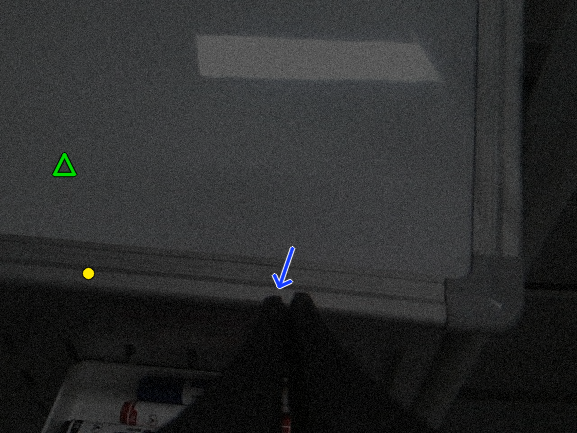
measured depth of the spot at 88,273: 18.6cm
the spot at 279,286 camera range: 19.1cm
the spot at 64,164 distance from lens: 20.2cm
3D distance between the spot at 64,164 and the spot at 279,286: 11.2cm
